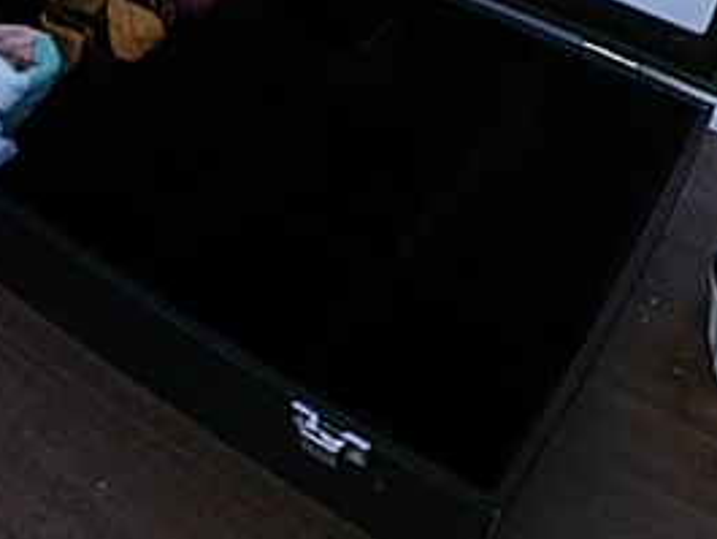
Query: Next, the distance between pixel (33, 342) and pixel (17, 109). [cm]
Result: Best guess: 10.8 cm.
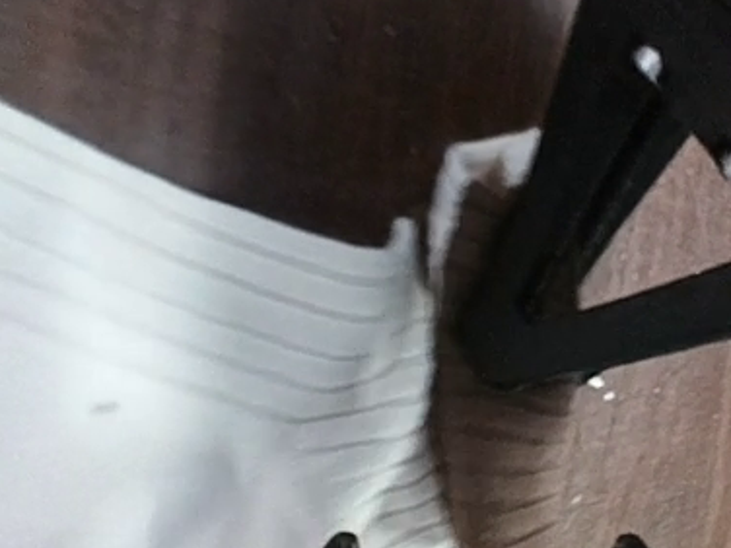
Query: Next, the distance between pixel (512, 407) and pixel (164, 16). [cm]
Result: Best guess: 9.5 cm.
